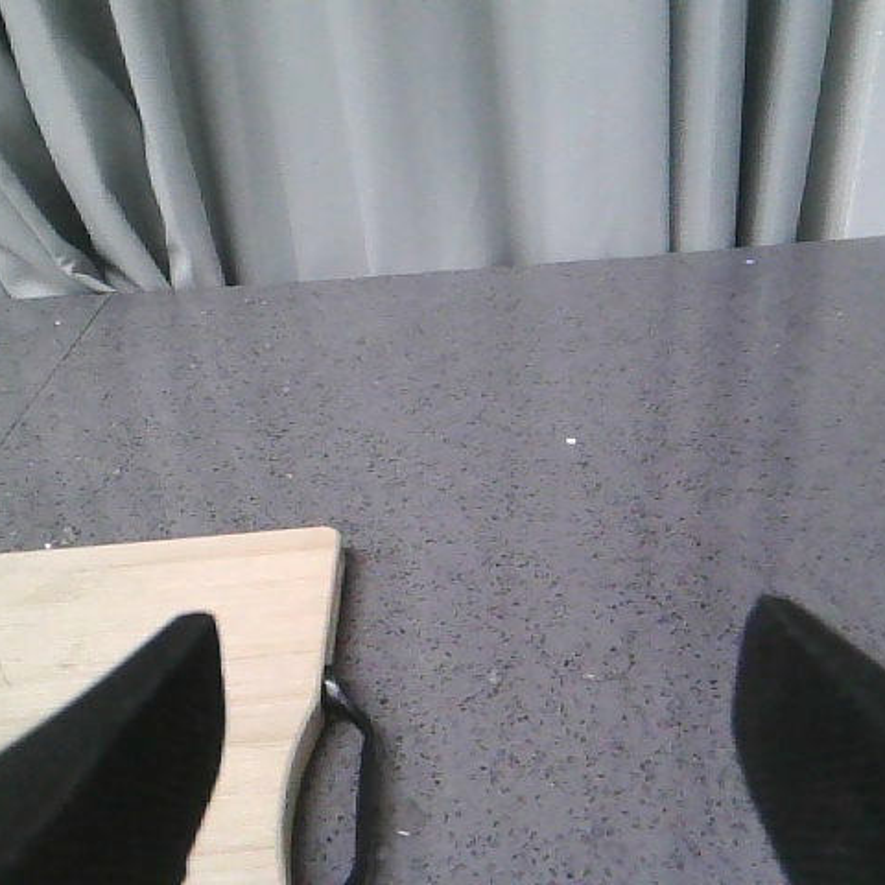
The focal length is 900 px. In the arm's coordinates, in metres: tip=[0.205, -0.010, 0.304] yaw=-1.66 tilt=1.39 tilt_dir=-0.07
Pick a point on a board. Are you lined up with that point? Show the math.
Board: pixel (4, 635)
Where the gripper would land if lowered vertically: below the picture
Error right in the picture ≈ -0.214 m
Error up in the picture ≈ 0.195 m
Picture right, in the arm's axes = (cos(yaw), sin(yaw)) = (cos(-1.66), sin(-1.66)) = (-0.089, -0.996)
Picture up, in the arm's axes = (-sin(yaw), cos(yaw)) = (0.996, -0.089)
Move = error right × picture right + error up × picture up = -0.214 × (-0.089, -0.996) + 0.195 × (0.996, -0.089) = (0.213, 0.196) m
Target = tip + move = (0.205, -0.010) + (0.213, 0.196) = (0.418, 0.186) m
Distance to move = √(0.213² + 0.196²) = 0.289 m
Lined up (within 0.02 m)? 0.289 ≥ 0.02, so no
